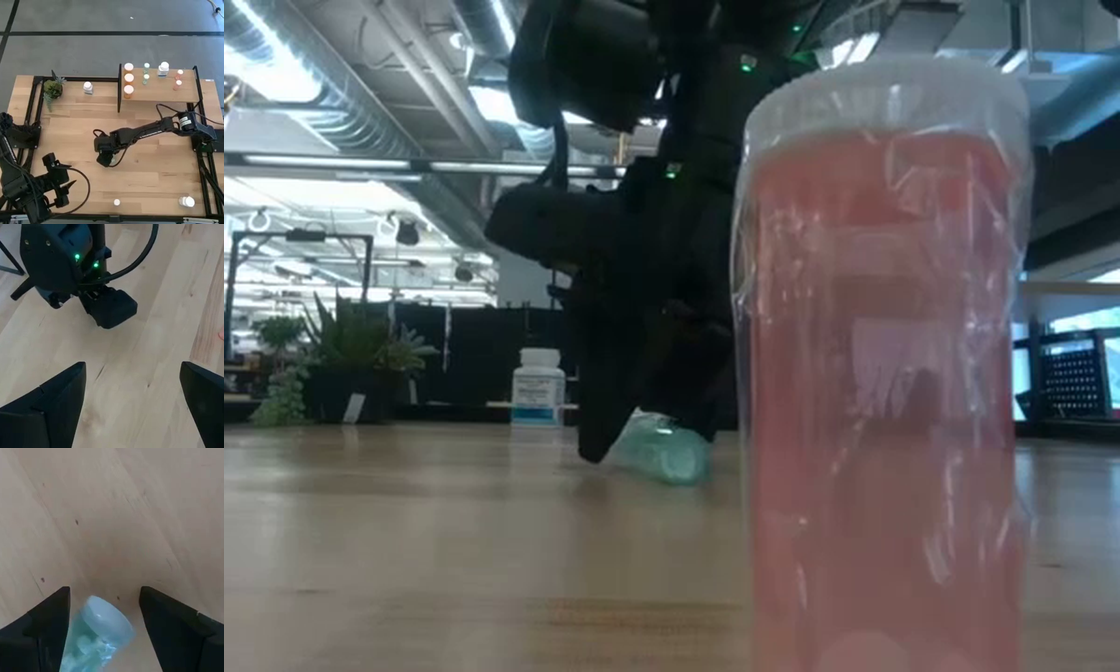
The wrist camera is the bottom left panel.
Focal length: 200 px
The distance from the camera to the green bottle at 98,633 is 109 millimetres.
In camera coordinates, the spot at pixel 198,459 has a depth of 104 millimetres.
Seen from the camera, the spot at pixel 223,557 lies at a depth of 108 millimetres.
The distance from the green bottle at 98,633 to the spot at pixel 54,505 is 74 millimetres.
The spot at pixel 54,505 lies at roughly 108 millimetres from the camera.
